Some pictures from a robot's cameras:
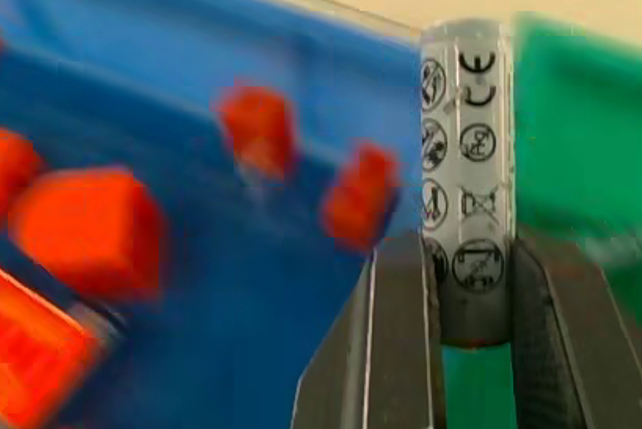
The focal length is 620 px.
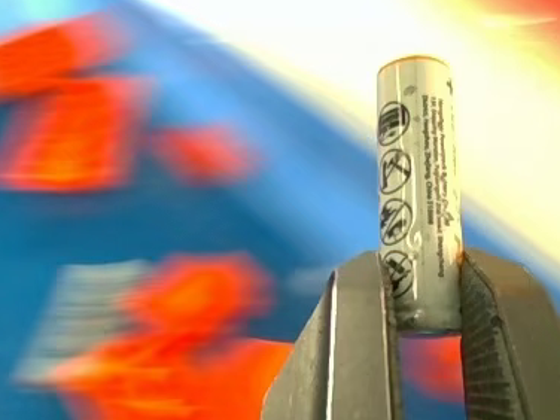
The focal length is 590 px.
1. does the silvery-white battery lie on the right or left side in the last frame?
right
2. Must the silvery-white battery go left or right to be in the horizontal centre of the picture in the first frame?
left
